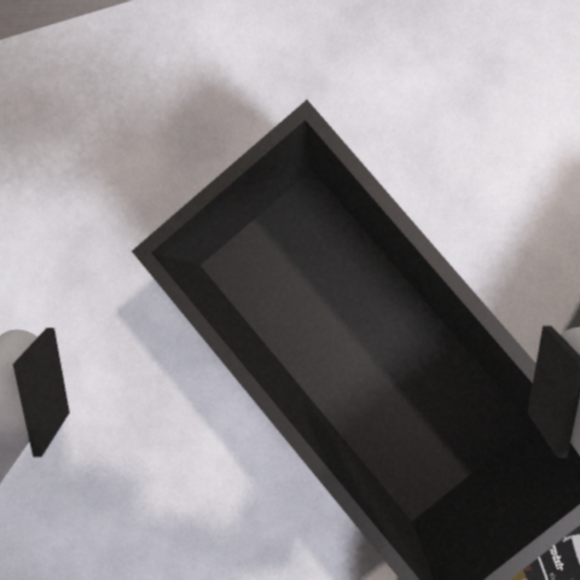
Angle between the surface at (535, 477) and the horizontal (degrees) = 90
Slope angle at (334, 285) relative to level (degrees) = 0
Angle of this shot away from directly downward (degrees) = 4
